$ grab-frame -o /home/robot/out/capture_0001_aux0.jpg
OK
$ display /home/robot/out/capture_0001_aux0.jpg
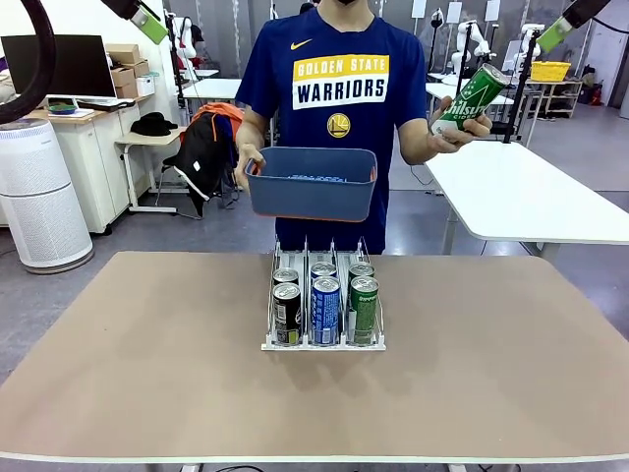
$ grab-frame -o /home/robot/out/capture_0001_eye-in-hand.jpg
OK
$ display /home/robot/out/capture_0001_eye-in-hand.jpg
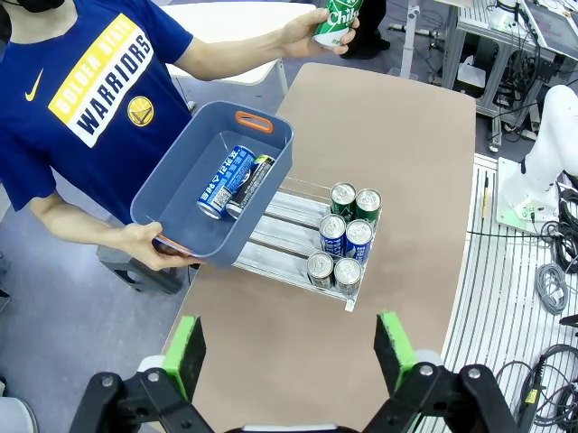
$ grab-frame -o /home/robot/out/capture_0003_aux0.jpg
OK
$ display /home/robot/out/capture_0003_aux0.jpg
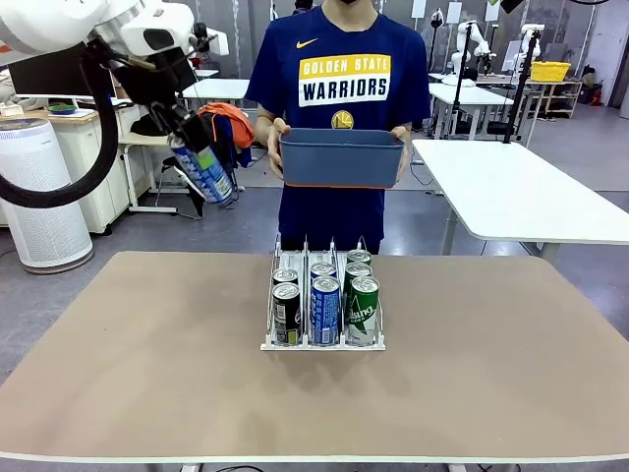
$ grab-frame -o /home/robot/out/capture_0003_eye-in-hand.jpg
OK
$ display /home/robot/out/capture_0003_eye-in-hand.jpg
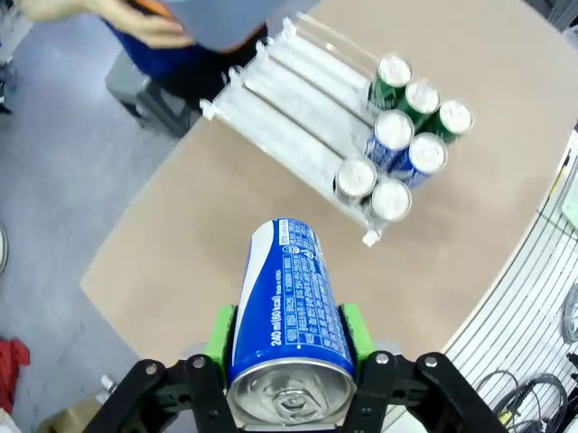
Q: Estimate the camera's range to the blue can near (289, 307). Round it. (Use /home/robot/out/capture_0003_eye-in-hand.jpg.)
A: ~5 inches
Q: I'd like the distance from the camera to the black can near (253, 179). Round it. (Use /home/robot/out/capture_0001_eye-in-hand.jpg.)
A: ~22 inches
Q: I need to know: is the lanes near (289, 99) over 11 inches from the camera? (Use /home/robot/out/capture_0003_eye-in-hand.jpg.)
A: yes
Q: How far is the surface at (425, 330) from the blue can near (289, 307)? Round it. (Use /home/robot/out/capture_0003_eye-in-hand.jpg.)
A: ~18 inches
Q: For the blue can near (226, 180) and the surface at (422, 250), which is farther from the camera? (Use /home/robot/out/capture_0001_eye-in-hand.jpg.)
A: the surface at (422, 250)
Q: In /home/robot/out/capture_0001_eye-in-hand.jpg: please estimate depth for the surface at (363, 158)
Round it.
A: ~33 inches
